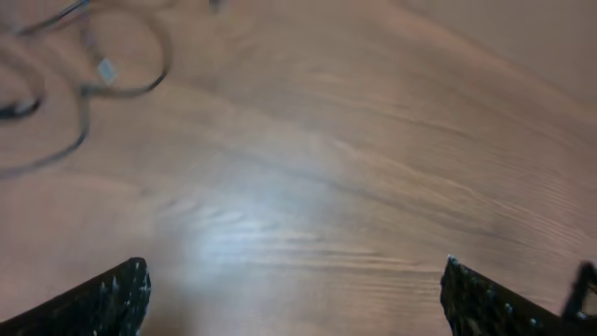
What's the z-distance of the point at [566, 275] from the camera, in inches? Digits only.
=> 24.1
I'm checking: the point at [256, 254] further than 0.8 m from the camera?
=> no
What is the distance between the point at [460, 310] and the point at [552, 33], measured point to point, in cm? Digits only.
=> 90.2
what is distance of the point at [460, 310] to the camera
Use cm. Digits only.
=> 8.5
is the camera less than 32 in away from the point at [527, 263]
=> yes
